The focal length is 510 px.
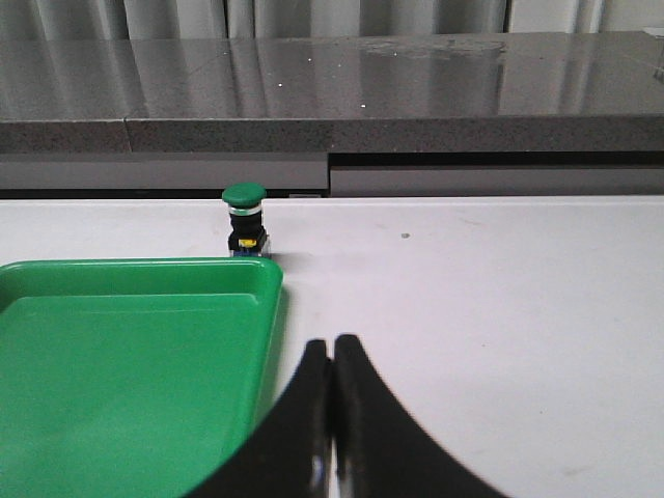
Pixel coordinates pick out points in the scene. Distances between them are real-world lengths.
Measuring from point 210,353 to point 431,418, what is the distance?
164 mm

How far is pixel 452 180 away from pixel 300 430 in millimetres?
552

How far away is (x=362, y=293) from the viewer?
17.27 inches

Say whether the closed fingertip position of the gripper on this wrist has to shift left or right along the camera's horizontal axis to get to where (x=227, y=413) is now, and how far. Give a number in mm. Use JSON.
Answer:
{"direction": "left", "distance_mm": 68}

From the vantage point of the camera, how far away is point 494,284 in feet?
1.461

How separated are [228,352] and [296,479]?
32.6 cm

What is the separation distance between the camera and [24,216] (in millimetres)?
575

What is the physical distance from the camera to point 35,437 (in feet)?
1.035

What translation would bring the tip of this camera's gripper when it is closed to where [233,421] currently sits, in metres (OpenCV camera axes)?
(-0.057, 0.074, 0.179)

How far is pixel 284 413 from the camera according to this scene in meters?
0.082

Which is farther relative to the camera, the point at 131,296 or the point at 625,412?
the point at 131,296

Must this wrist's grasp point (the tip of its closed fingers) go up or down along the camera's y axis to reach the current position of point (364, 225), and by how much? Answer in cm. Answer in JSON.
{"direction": "up", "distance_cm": 4.4}

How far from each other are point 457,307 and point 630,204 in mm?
290

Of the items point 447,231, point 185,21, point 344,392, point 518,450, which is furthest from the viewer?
point 185,21

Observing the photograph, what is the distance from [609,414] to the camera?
12.75 inches

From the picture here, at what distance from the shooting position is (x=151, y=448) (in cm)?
30.6

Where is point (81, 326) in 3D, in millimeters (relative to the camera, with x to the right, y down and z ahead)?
(-196, 71, 408)

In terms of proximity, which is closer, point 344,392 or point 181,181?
point 344,392

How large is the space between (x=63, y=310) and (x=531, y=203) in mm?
483

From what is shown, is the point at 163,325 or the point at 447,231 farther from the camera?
the point at 447,231

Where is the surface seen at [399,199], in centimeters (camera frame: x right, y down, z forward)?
(8.3, -4.4, 59.6)

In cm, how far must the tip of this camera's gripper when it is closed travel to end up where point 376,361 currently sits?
25.9

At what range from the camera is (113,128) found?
0.569 meters

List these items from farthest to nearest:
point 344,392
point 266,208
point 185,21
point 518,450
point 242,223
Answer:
point 185,21 > point 266,208 > point 242,223 > point 518,450 > point 344,392

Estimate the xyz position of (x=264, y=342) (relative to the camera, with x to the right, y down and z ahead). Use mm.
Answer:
(-44, 73, 351)

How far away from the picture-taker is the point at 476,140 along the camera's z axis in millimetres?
558

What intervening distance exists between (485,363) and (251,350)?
164mm
